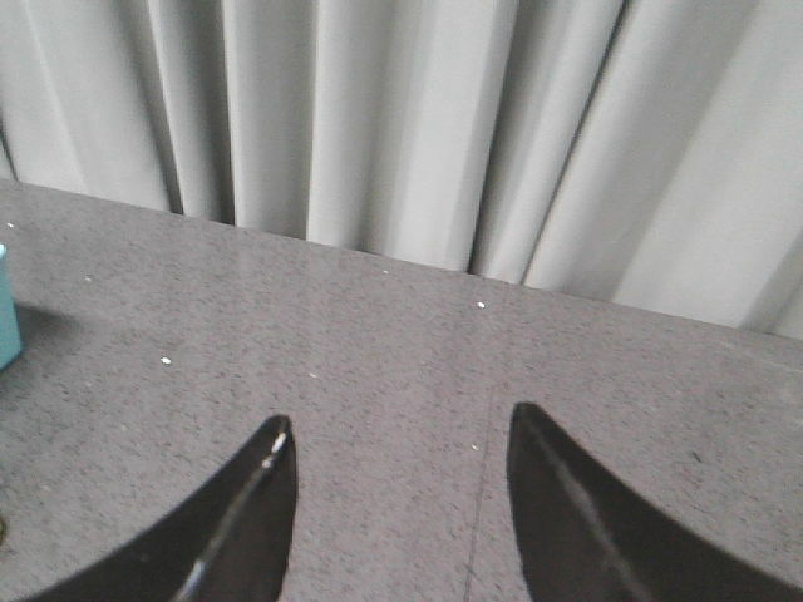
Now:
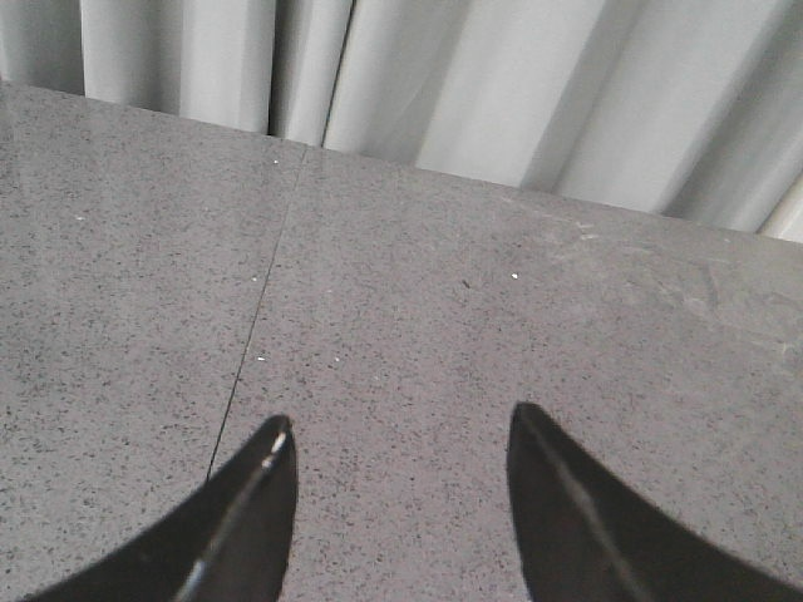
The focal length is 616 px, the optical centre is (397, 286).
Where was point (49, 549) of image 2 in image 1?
out of view
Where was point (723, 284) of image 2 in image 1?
out of view
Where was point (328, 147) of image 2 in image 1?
[529, 285]
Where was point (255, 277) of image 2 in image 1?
[475, 444]
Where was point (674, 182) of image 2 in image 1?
out of view
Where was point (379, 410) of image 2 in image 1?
out of view
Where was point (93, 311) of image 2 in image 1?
[333, 482]
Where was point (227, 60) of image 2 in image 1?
[439, 210]
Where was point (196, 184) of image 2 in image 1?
[410, 334]
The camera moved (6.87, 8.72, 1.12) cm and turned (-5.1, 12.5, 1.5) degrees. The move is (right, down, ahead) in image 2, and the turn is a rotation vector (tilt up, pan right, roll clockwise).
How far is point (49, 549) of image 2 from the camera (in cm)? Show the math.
Match in image 1: out of view, so can't triangulate
Estimated depth ~ 30.7 cm
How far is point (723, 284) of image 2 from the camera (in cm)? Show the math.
Match in image 1: out of view, so can't triangulate
Estimated depth ~ 63.3 cm
